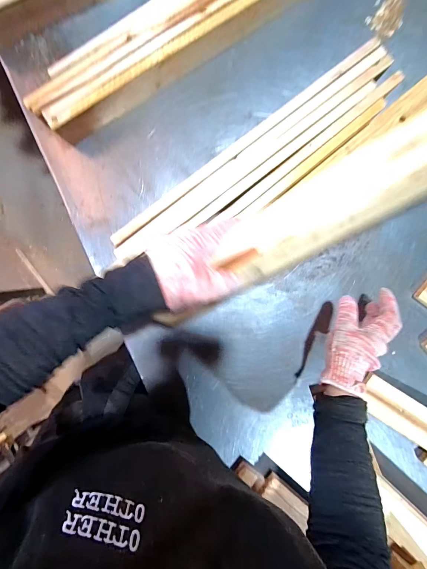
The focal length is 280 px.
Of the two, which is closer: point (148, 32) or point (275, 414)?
point (148, 32)

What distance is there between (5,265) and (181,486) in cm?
134.3

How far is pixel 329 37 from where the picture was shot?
45.5cm

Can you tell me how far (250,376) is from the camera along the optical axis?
19.17 inches

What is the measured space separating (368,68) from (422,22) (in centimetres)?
16.8

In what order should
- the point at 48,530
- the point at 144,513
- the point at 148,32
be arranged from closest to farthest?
the point at 48,530
the point at 144,513
the point at 148,32

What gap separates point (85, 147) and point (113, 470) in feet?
1.572

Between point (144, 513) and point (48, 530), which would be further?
point (144, 513)

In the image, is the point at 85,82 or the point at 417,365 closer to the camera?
the point at 85,82

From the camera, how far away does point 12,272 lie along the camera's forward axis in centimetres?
119.1

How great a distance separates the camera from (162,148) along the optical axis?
1.545 feet

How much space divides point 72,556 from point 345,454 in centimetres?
32.6

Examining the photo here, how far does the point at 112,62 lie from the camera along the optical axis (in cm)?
40.8

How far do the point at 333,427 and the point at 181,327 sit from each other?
0.272m

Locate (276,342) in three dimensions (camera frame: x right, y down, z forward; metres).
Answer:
(0.110, 0.101, 0.485)

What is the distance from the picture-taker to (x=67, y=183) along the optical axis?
0.469m

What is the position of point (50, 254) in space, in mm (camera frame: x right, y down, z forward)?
(-708, -130, 1213)

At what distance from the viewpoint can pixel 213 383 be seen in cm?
49.0

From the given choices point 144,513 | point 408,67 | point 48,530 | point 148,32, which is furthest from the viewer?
point 408,67

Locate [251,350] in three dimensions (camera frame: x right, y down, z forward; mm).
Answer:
(67, 115, 486)

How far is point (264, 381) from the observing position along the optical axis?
0.487m

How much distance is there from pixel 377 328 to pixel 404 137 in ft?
0.771

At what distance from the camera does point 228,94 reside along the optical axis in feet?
1.527
